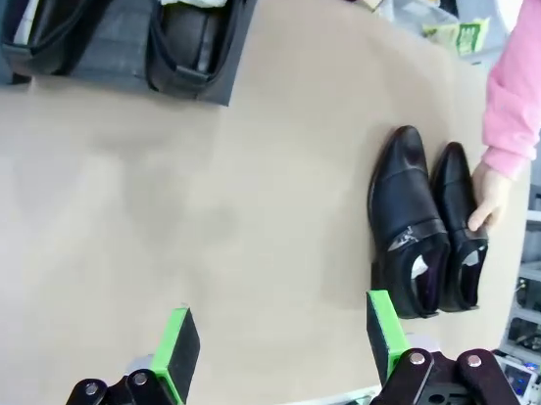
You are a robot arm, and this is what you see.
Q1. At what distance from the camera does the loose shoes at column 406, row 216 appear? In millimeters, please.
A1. 454 mm

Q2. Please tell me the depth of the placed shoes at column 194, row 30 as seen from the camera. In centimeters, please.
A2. 28.4 cm

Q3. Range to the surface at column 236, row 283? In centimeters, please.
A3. 43.0 cm

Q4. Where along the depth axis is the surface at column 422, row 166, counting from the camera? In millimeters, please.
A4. 484 mm

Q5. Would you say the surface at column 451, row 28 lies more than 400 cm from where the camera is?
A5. no

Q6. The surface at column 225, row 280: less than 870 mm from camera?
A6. yes

